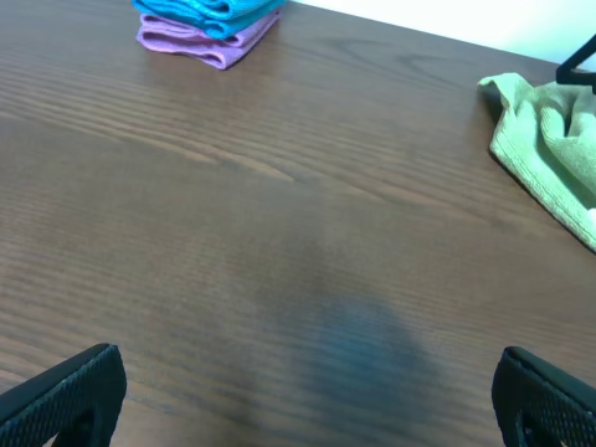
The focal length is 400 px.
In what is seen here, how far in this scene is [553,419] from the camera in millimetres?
72

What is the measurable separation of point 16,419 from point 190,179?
25.4 centimetres

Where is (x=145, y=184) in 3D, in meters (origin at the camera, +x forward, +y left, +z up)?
(0.296, 0.111, 0.029)

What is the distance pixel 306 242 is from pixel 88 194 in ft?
0.509

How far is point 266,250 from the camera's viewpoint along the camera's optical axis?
272 millimetres

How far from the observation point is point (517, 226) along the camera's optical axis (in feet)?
1.059

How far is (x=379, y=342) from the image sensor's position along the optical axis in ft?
0.786

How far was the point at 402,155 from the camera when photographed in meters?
0.362

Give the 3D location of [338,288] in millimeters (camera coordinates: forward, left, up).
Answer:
(260, -26, -42)

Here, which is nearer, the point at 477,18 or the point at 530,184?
the point at 530,184

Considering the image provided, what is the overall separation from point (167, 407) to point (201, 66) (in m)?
0.331

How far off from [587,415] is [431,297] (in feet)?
0.681

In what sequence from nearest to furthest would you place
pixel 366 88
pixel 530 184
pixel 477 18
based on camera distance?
pixel 530 184, pixel 366 88, pixel 477 18

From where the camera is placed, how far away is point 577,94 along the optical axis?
0.405m

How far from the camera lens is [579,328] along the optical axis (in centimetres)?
26.5

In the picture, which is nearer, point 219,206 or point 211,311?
point 211,311

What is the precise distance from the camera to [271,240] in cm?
27.8

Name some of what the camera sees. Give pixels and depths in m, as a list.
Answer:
- cloth (576,163): 0.335 m
